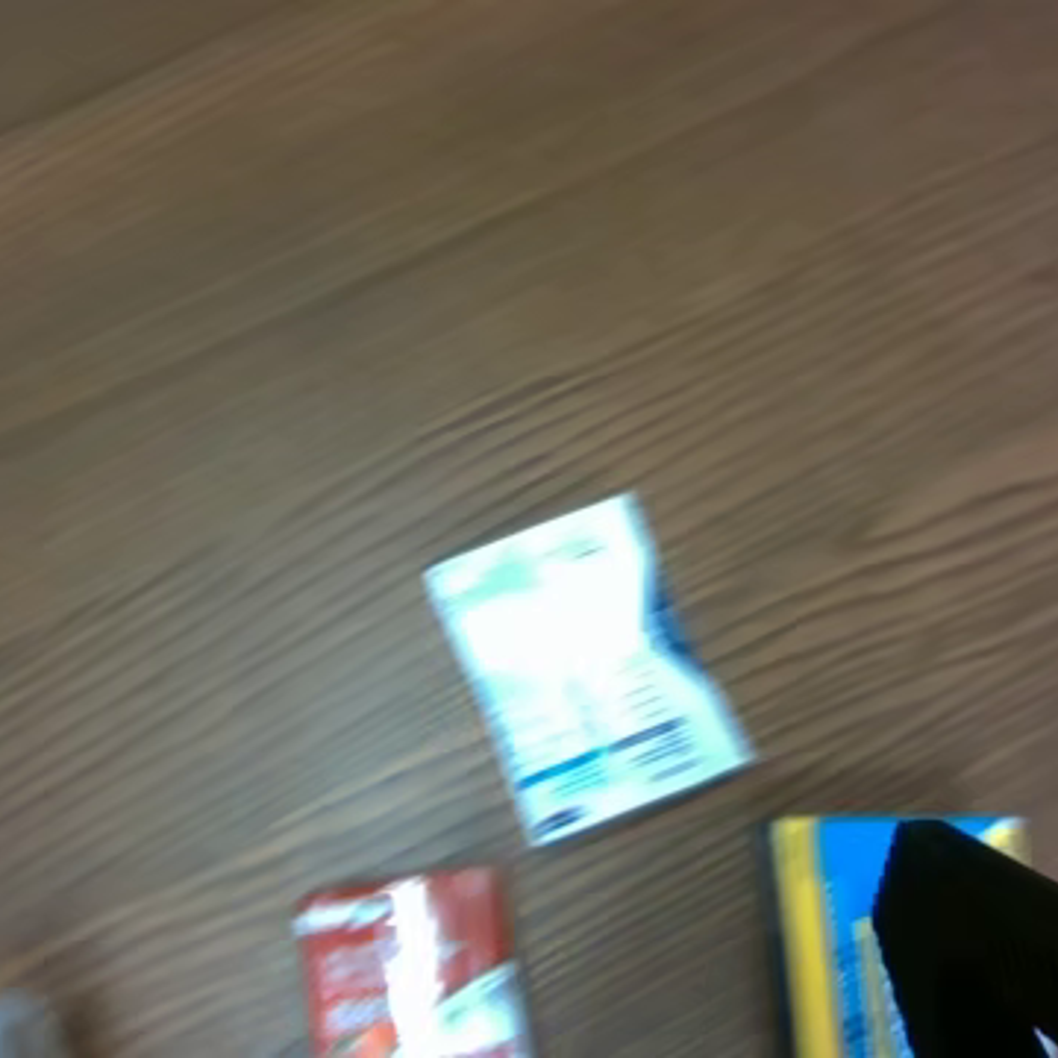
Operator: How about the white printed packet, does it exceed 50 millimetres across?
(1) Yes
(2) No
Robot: 1
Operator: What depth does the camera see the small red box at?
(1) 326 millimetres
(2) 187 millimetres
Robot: 1
